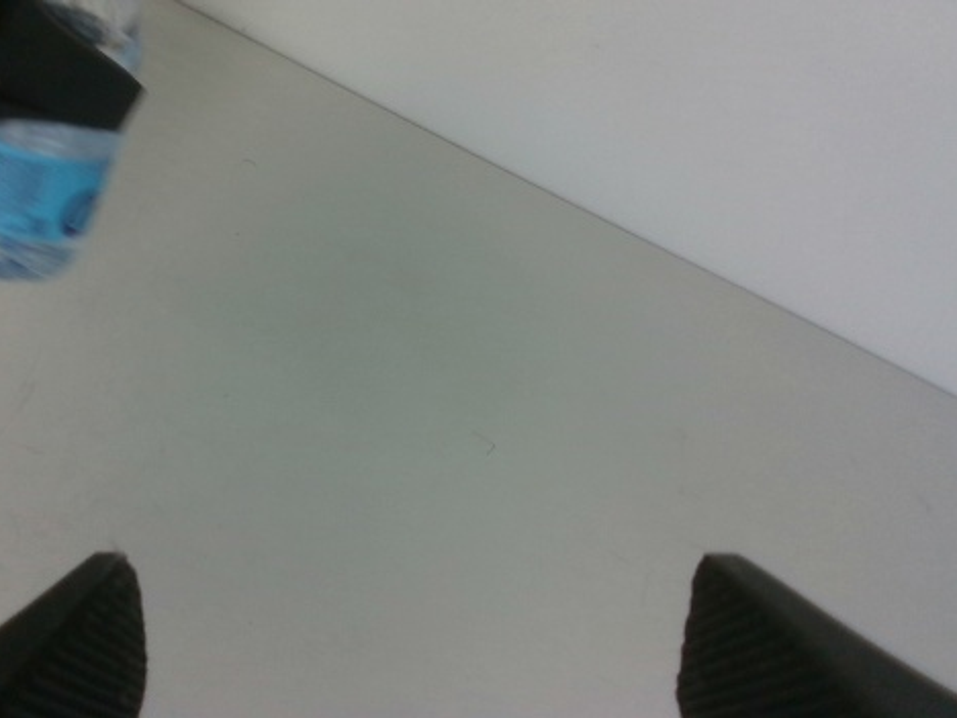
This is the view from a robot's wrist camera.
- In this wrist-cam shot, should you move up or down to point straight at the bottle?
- up
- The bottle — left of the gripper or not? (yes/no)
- yes
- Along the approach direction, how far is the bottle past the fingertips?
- 0.228 meters
